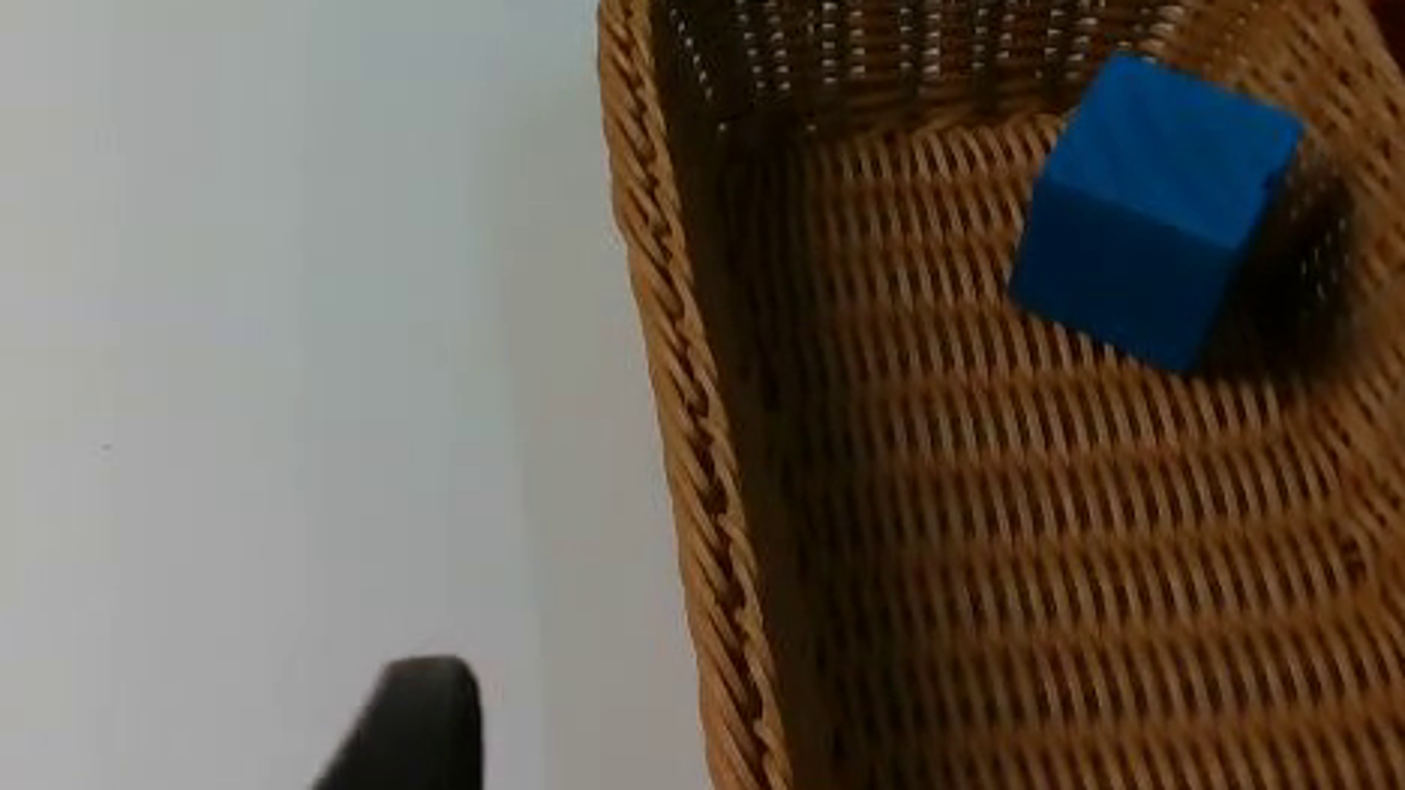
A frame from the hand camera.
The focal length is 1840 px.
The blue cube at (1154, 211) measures 51 mm across.
